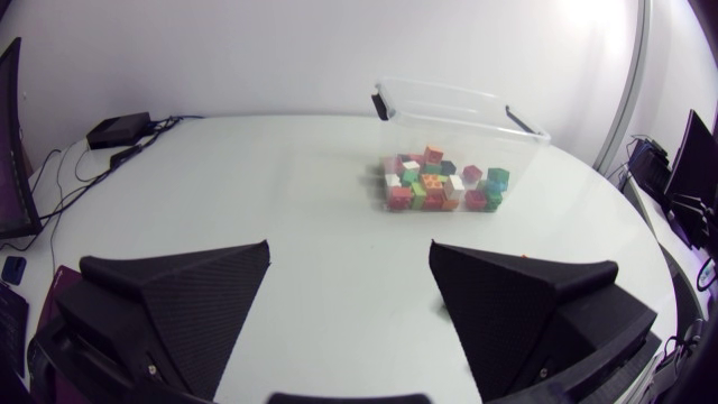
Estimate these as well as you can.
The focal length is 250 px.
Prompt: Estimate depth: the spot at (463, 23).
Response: 56.2 cm

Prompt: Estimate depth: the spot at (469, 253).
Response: 7.6 cm

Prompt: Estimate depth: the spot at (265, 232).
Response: 36.0 cm

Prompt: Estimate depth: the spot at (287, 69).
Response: 62.6 cm

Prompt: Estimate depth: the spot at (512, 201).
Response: 46.5 cm

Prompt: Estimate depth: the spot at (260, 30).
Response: 55.0 cm

